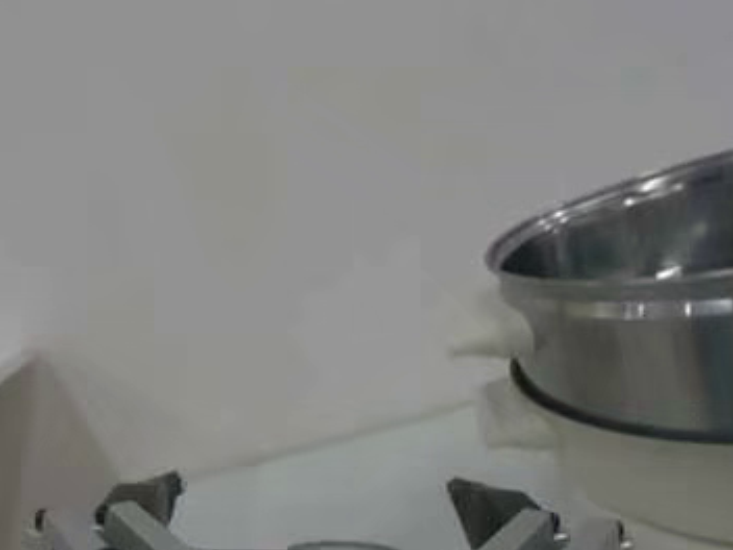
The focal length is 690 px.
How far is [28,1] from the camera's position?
26.88 inches

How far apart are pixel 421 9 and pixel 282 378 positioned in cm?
40.3

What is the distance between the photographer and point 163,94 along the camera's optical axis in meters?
0.700

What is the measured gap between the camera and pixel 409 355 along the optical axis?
0.750m

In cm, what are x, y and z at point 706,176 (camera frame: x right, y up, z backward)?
(23.2, 6.7, -50.3)

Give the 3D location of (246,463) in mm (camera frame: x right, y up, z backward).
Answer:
(-138, -216, -765)

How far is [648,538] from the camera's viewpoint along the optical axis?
1.172 ft

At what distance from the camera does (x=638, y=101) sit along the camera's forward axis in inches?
27.51

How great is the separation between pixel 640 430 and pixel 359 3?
0.509 m

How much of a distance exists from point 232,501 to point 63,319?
279 millimetres

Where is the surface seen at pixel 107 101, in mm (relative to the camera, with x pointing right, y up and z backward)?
(-271, 181, -701)

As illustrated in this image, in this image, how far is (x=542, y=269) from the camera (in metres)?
0.480

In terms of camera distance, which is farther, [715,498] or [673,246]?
[673,246]

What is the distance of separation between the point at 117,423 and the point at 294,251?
0.954ft

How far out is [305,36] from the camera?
0.692 metres

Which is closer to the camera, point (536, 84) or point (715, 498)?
point (715, 498)

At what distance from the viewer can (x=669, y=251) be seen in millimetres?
513

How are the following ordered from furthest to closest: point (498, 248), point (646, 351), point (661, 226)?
point (661, 226), point (498, 248), point (646, 351)

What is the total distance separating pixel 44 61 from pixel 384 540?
22.81 inches

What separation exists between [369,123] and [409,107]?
42mm

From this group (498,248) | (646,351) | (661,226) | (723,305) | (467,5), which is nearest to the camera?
(723,305)

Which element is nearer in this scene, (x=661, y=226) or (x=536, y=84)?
(x=661, y=226)

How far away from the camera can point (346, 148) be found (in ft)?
2.334
